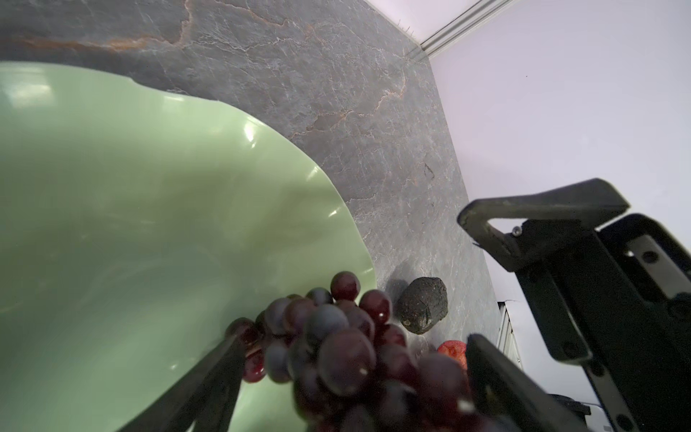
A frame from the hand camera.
### Depth to the surface at column 516, row 23, please. Give it in m. Round it.
roughly 0.58 metres

### Estimate the camera's range to the mint-green fruit bowl seen at column 149, row 224. Give it in m. Round it.
roughly 0.12 metres

### What depth would a depth sensor at the camera report for the surface at column 387, row 278 in m? Round it.
roughly 0.30 metres

### Which object has the greater depth, the surface at column 430, row 269 or the surface at column 493, row 170?
the surface at column 493, row 170

